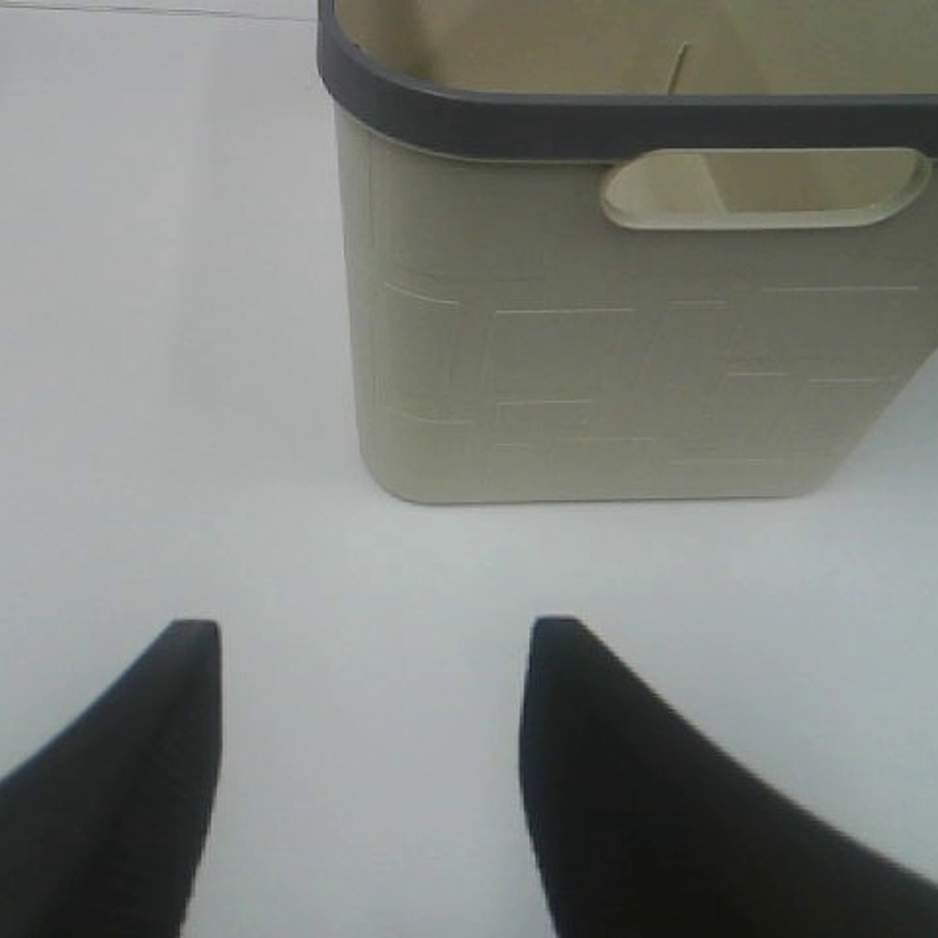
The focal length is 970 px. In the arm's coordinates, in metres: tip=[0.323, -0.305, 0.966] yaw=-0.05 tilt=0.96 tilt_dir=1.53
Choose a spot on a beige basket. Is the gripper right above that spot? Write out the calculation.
Beige basket: at (626, 374)
Spot straight below the gripper: below the image
Error right in the image ≈ 0.086 m
Error up in the image ≈ 0.151 m
Image right, in the arm's axes = (cos(yaw), sin(yaw)) = (cos(-0.05), sin(-0.05)) = (0.999, -0.050)
Image up, in the arm's axes = (-sin(yaw), cos(yaw)) = (0.050, 0.999)
Move = error right * image right + error up * image up = 0.086 * (0.999, -0.050) + 0.151 * (0.050, 0.999) = (0.093, 0.147) m
New position = tip + move = (0.323, -0.305) + (0.093, 0.147) = (0.416, -0.158) m
Length of the move = sqrt(0.093^2 + 0.147^2) = 0.174 m
Lined up (within 0.02 m)? 0.174 >= 0.02, so no
